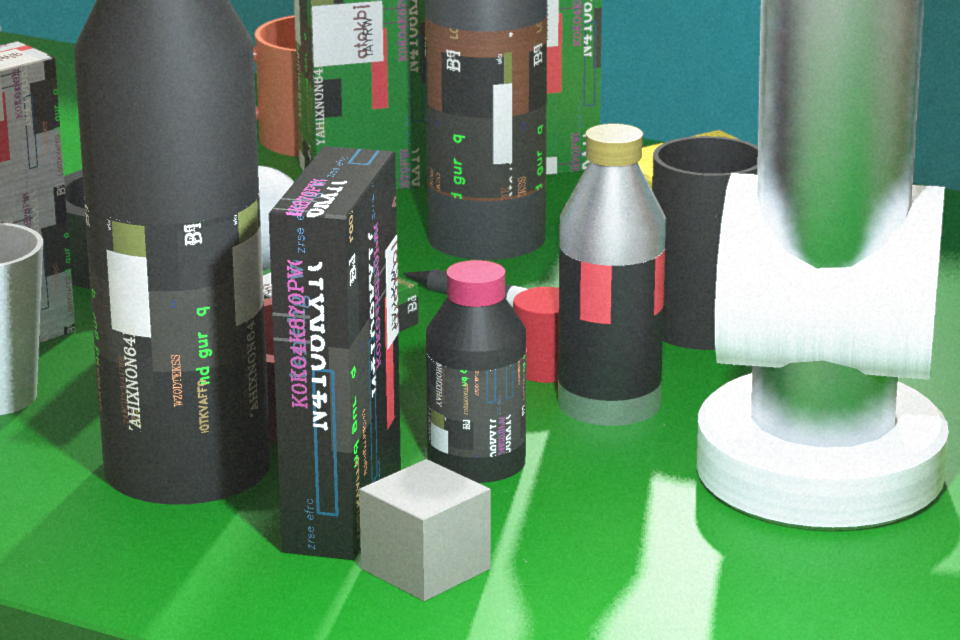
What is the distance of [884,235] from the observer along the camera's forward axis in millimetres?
1248

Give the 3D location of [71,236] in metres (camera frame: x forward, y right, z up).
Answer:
(1.570, -0.250, 0.051)

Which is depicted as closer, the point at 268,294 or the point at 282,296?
the point at 282,296

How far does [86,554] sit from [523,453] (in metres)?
0.237

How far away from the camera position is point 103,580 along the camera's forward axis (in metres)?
1.249

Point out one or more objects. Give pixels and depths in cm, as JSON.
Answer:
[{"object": "box", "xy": [335, 345], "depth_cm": 122.0}, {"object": "block", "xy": [425, 529], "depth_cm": 121.4}]

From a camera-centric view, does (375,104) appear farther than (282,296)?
Yes

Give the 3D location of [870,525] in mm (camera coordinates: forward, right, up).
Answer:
(1292, 196, -103)

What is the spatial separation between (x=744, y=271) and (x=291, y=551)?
0.263 meters

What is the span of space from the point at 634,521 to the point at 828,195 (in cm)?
19.9

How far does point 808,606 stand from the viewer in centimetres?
122.4

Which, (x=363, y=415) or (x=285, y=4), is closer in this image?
(x=363, y=415)

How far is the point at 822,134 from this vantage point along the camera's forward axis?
3.962 ft

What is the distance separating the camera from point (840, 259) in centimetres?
125.0

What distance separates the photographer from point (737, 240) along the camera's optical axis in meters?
1.265

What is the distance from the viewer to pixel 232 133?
125.7cm

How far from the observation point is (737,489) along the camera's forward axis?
51.29 inches

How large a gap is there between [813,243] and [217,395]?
0.309 metres
